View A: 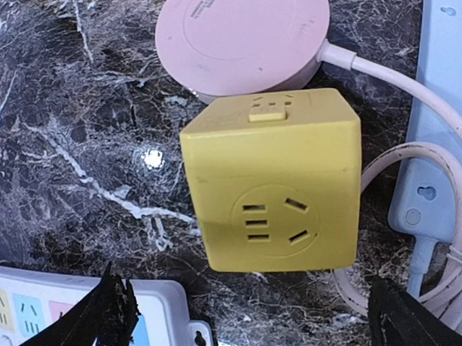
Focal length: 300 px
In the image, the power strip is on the left.
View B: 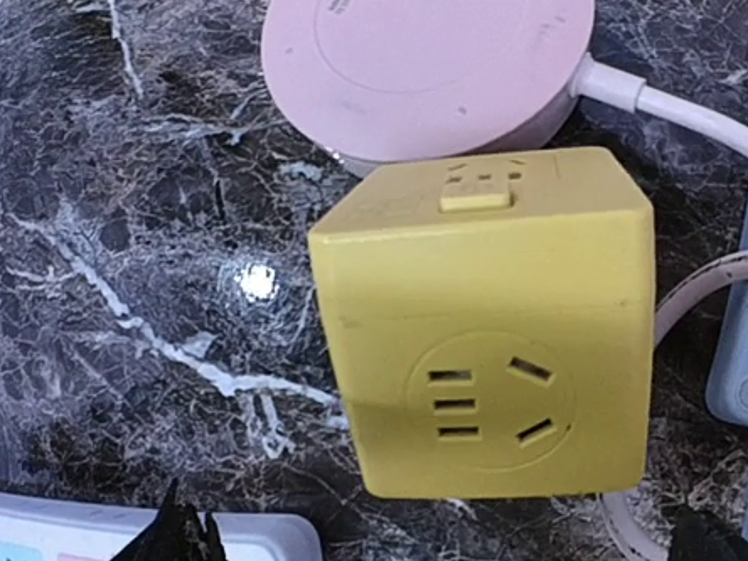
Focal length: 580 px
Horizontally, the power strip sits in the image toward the left.
